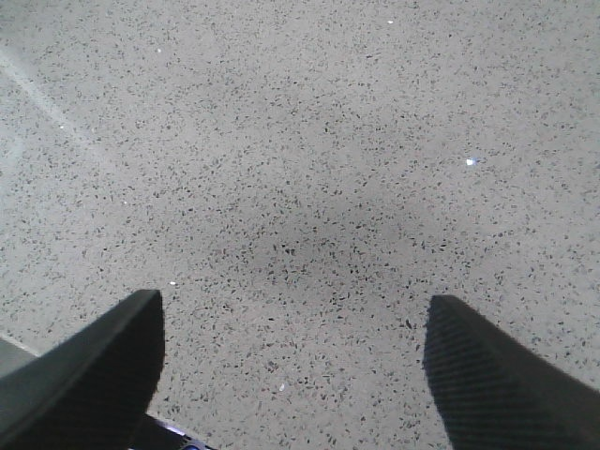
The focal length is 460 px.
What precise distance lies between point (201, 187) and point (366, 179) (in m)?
0.113

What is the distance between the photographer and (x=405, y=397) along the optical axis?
0.857 feet

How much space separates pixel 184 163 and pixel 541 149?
0.244 metres

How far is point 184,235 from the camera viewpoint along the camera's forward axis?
0.304 m

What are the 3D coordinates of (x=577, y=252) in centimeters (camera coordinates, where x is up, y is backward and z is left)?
(-2.4, -28.6, -17.2)

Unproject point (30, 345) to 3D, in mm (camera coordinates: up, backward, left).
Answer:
(-80, -285, 163)

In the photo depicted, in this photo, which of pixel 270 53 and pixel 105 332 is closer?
pixel 105 332

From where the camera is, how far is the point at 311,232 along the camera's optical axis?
0.300 m

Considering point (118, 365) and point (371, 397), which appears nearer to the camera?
point (118, 365)

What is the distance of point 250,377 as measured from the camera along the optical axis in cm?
27.0

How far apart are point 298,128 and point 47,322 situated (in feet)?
0.676

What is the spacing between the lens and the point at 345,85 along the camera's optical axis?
340mm

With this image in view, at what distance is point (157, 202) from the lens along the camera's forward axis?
314 millimetres

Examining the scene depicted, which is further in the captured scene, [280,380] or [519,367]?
[280,380]

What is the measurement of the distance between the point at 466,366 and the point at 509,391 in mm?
17

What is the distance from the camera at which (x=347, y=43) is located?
0.354m

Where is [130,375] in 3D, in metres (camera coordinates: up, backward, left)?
(-0.033, -0.096, 0.034)

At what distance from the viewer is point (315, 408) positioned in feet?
0.859

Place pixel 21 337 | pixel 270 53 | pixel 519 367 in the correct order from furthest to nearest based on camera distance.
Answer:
pixel 270 53 → pixel 21 337 → pixel 519 367

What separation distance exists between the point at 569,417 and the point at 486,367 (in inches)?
0.85

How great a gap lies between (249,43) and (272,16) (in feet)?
0.102

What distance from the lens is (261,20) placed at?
14.45 inches

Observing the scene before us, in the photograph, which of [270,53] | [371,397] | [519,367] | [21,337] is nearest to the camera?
[519,367]
